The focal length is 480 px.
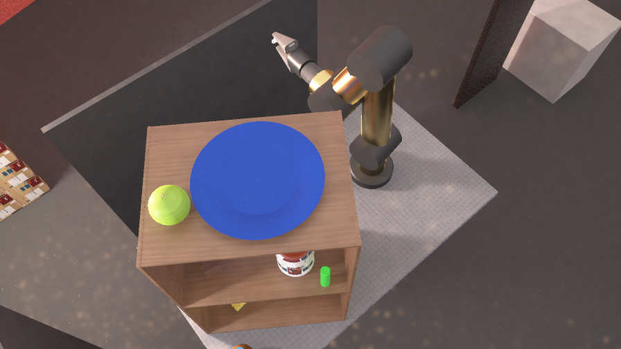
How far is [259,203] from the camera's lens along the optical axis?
0.859 meters

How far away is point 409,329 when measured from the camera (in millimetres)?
2148

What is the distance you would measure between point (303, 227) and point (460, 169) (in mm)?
882

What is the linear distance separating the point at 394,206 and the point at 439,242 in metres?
0.171

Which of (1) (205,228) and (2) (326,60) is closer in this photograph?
(1) (205,228)

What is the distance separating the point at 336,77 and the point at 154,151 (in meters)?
0.510

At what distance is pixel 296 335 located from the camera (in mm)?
1322

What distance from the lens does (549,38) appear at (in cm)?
248.6

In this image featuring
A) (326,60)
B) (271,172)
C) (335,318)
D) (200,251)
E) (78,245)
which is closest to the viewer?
(200,251)

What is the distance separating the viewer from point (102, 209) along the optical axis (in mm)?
2455

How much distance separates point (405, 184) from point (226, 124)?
2.514 ft

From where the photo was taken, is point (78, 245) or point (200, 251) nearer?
point (200, 251)

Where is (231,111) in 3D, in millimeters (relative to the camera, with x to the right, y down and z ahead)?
(-303, -240, 1849)

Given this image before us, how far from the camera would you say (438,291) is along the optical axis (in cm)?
222.6

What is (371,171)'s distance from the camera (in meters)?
1.489

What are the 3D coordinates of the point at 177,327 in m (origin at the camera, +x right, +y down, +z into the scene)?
(-0.597, 0.684, 2.168)

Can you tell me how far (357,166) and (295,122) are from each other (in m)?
0.619

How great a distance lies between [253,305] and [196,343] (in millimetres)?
928

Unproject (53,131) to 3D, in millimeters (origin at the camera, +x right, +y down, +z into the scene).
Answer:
(-719, -121, 1353)

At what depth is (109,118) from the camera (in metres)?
1.458

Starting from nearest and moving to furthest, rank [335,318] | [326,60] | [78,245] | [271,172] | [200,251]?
[200,251], [271,172], [335,318], [78,245], [326,60]

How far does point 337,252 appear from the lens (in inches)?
44.18
